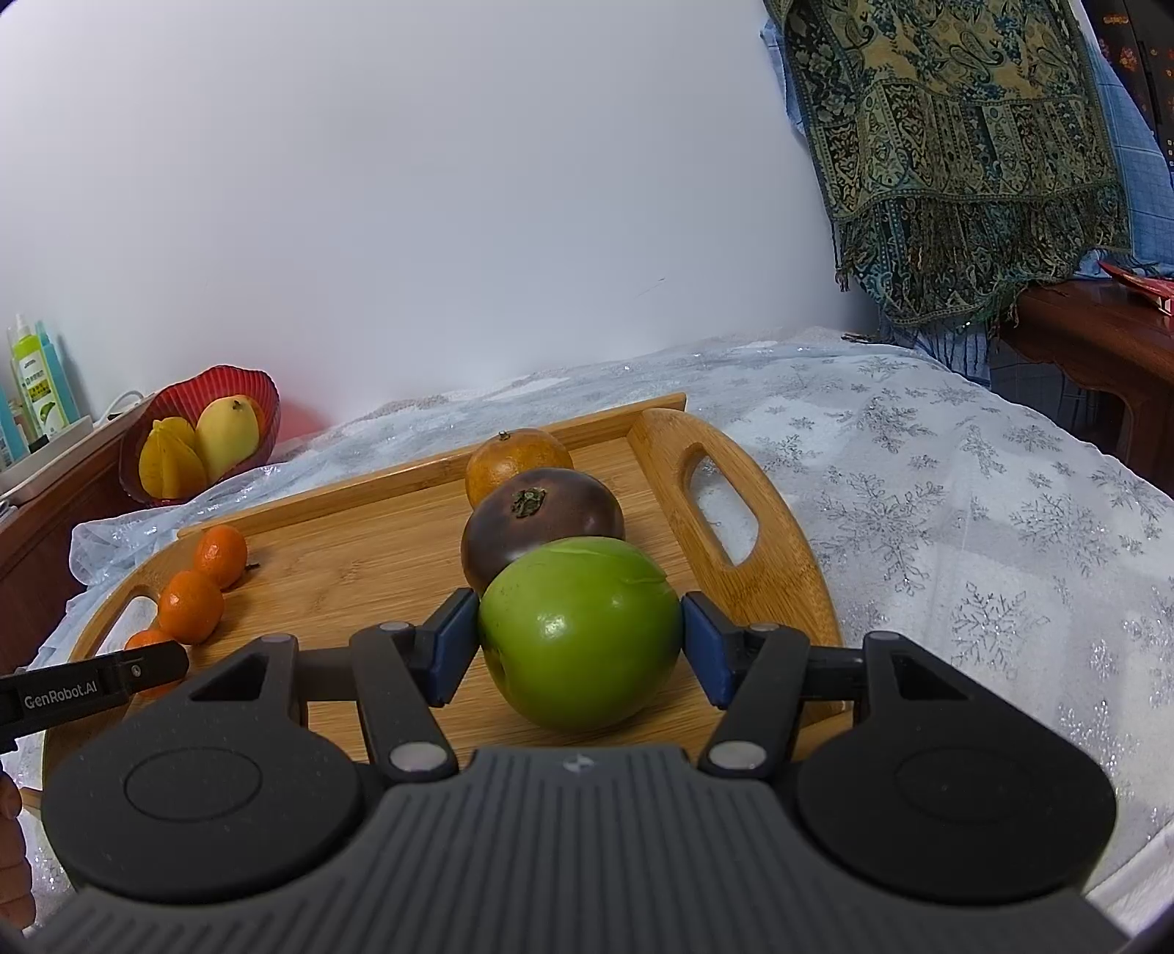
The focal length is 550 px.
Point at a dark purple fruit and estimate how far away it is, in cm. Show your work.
Pixel: (538, 514)
Endpoints: (460, 550), (610, 491)
Size in the image = sqrt((610 - 460)**2 + (550 - 491)**2) = 161 px
Actual size ~ 6.3 cm
Depth = focal length * actual size / size in the image = 550 * 6.3 / 161 = 21.5 cm
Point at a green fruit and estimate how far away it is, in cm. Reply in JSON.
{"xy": [579, 632], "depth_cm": 11.2}
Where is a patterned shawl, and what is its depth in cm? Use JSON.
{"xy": [946, 147], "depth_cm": 45.0}
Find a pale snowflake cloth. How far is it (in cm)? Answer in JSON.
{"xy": [954, 514], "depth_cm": 21.6}
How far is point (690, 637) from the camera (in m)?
0.122
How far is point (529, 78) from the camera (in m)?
0.509
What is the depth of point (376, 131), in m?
0.520
